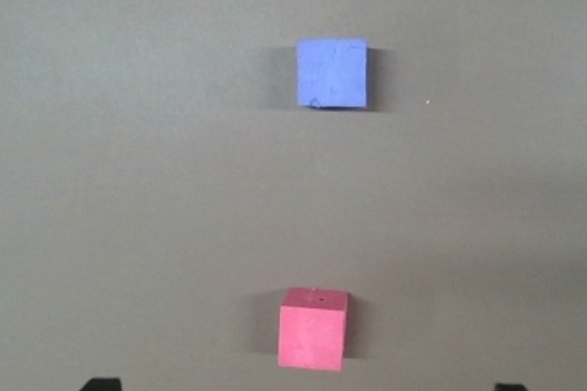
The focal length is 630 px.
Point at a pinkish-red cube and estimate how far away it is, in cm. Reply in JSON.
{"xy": [311, 327], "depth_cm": 58.0}
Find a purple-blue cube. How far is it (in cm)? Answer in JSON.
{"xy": [332, 76], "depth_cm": 55.2}
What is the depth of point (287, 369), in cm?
64.6
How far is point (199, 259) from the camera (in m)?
0.636
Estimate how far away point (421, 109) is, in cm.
61.0
